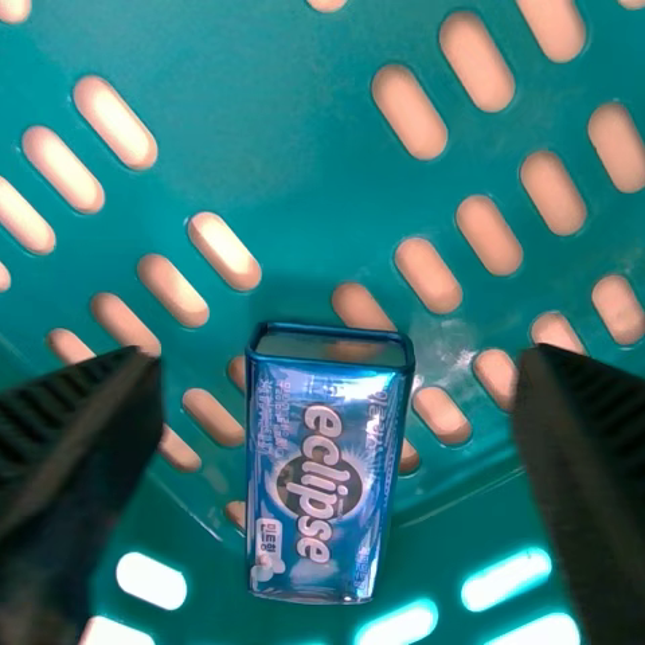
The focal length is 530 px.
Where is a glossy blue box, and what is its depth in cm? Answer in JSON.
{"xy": [327, 386], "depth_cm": 12.6}
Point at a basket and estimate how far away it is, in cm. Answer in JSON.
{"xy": [485, 178], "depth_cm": 12.6}
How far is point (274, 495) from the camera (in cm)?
13.8
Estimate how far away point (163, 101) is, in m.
0.118
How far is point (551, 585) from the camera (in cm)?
13.0
